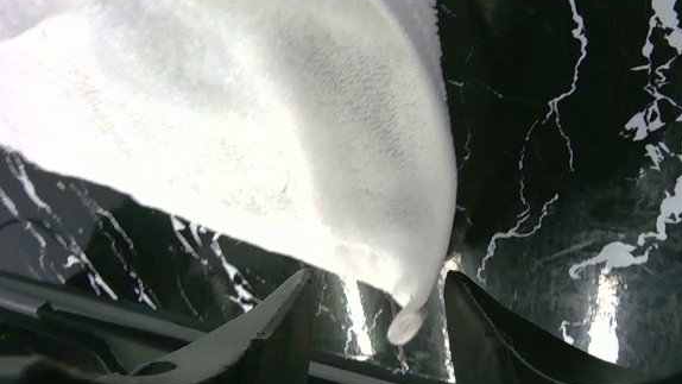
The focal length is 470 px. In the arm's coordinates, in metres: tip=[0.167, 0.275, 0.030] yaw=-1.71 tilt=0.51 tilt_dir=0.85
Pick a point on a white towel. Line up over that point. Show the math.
White towel: pixel (244, 81)
Spot straight below the gripper: (396, 259)
Gap right in the picture ≈ -0.047 m
Gap up in the picture ≈ 0.058 m
Picture right, in the arm's axes = (cos(yaw), sin(yaw)) = (cos(-1.71), sin(-1.71)) = (-0.139, -0.990)
Picture up, in the arm's axes = (-sin(yaw), cos(yaw)) = (0.990, -0.139)
Move = gap right * picture right + gap up * picture up = -0.047 * (-0.139, -0.990) + 0.058 * (0.990, -0.139) = (0.064, 0.038) m
Goal = tip + move = (0.167, 0.275) + (0.064, 0.038) = (0.231, 0.313) m
Length of the move = sqrt(0.064^2 + 0.038^2) = 0.074 m
Lined up before the move (within 0.02 m)? 0.074 >= 0.02, so no
